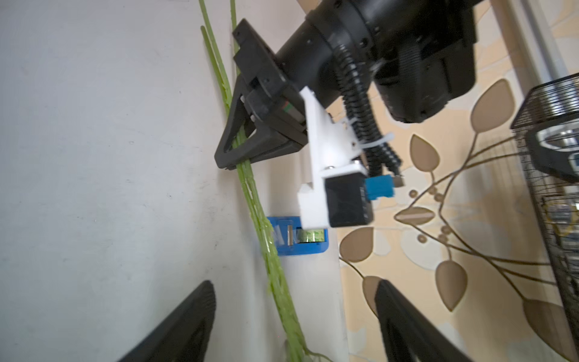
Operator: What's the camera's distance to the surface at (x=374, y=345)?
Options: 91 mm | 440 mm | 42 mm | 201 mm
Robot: 440 mm
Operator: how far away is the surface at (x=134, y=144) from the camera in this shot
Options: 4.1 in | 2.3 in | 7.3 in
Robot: 7.3 in
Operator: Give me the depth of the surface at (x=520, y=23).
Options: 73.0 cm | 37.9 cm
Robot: 37.9 cm
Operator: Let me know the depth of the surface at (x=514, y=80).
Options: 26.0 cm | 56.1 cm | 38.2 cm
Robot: 38.2 cm
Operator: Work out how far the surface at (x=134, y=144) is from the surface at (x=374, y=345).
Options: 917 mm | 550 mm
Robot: 550 mm
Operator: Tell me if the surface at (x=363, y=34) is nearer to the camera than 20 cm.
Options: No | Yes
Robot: Yes
